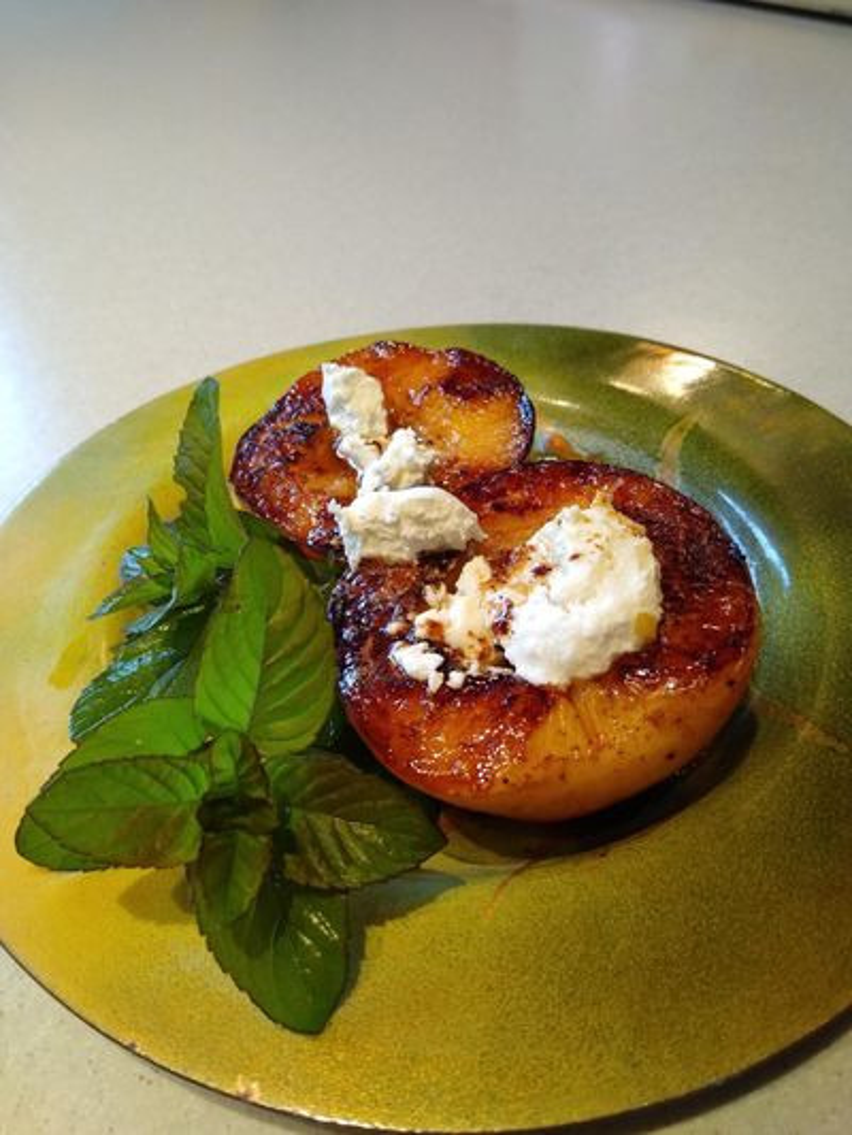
Determine the distance from the mint leaf @ (267, 654) to the white creamy topping @ (552, 601). Answer in centimetres. Format: JSON -> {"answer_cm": 5.2}
Determine the distance from the mint sprig @ (226, 750) to the grilled peach half @ (586, 714). Answer in centimetres. Format: JSON -> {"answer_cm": 6.3}
Determine the distance from the surface at (665, 718) to the surface at (525, 897). Answer in centimetres. Format: JSON -> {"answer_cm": 3.9}
Determine the distance from the surface at (301, 691) to the surface at (54, 703). Answer in centimetres. Format: JSON -> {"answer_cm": 6.0}
camera to the white creamy topping @ (552, 601) distance pls
Answer in centimetres. Format: JSON -> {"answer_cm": 29.4}
From where this photo was taken, how far away is the mint sprig @ (226, 750) (centimetres)? Format: JSON -> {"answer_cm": 26.9}
